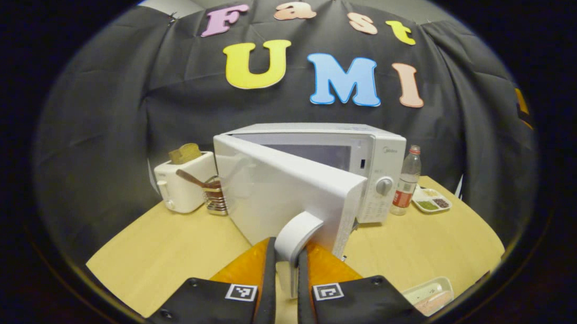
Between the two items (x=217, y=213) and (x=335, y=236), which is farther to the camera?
(x=217, y=213)

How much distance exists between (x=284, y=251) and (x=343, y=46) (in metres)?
1.004

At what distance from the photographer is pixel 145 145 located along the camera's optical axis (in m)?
0.698

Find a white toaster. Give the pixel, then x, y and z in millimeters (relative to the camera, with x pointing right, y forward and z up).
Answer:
(183, 187), at (-336, 457, -91)

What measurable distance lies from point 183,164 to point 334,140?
46.5 cm

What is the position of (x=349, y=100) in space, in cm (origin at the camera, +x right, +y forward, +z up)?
(30.6, 75.2, 35.3)

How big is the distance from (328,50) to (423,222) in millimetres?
961

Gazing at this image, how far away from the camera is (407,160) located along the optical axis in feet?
1.310

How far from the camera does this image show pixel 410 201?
422mm

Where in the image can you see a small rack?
(215, 198)

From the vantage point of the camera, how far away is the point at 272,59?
0.704 m

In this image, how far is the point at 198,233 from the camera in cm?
38.6

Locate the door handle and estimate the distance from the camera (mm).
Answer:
[298, 235], 115 mm

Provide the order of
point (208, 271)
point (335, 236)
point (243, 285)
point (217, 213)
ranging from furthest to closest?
point (217, 213) > point (208, 271) > point (335, 236) > point (243, 285)

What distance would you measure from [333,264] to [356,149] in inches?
12.80

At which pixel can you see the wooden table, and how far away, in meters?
(174,246), 0.309 meters

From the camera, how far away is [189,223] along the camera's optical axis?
42.3 cm

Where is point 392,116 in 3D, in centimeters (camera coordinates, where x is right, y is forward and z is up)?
(56.4, 75.1, 28.5)

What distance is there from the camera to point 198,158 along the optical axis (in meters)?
0.551

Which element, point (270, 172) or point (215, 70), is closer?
point (270, 172)

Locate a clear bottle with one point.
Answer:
[405,188]

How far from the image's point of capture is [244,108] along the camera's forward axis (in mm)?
777
